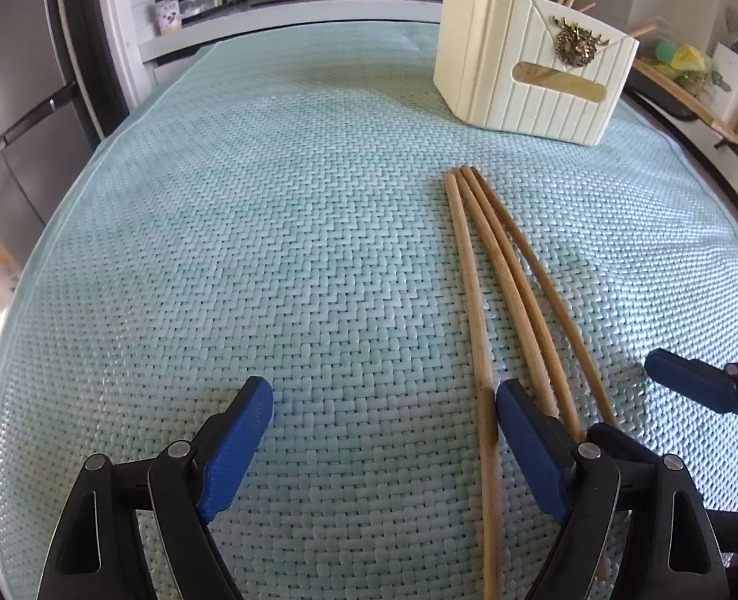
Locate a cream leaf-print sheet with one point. can't see any cream leaf-print sheet
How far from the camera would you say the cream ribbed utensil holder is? approx. 7.5 in
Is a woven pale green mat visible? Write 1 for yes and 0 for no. 1
